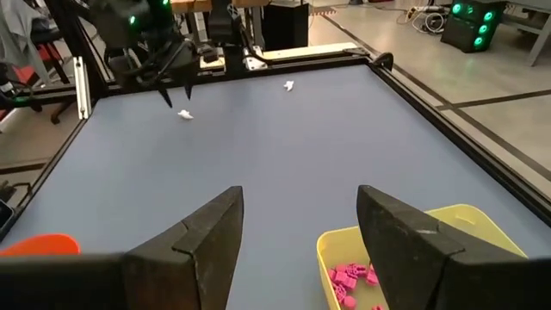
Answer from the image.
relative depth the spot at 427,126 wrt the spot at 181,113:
-8.3 cm.
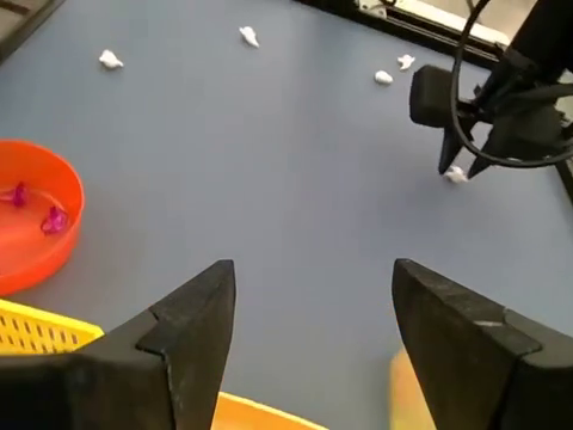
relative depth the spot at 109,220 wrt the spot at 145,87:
-10.4 cm.
